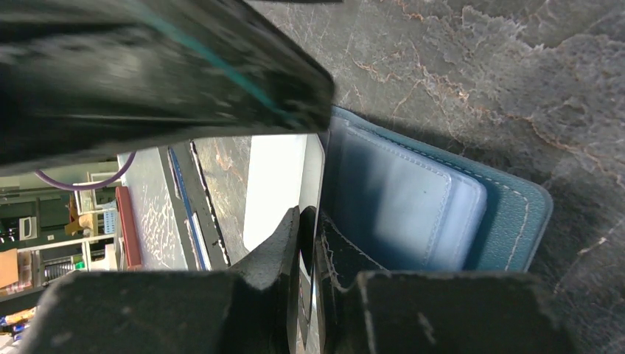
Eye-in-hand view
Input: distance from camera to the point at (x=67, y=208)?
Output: 445.7 centimeters
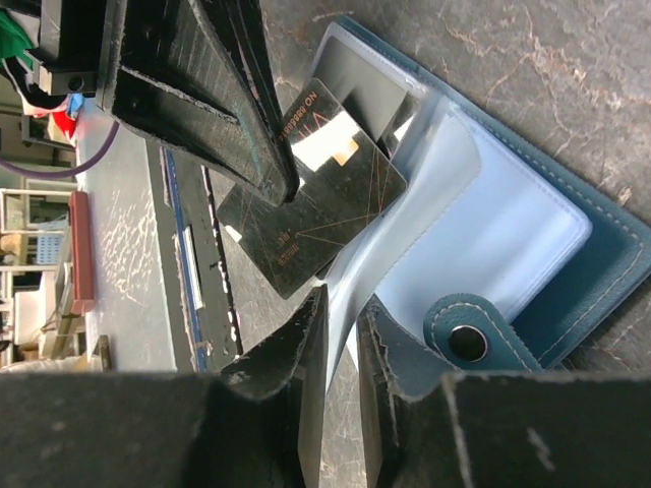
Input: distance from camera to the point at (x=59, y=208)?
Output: 457.5 centimeters
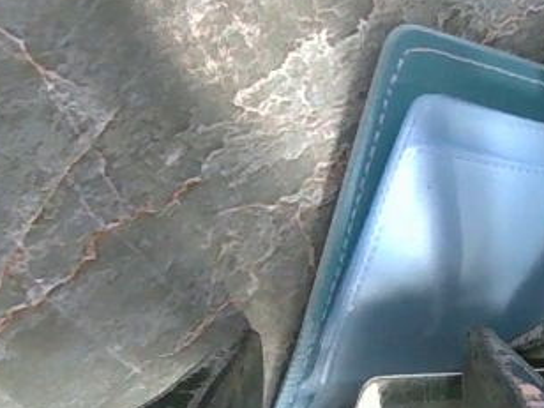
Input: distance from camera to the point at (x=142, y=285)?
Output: 14.0 centimeters
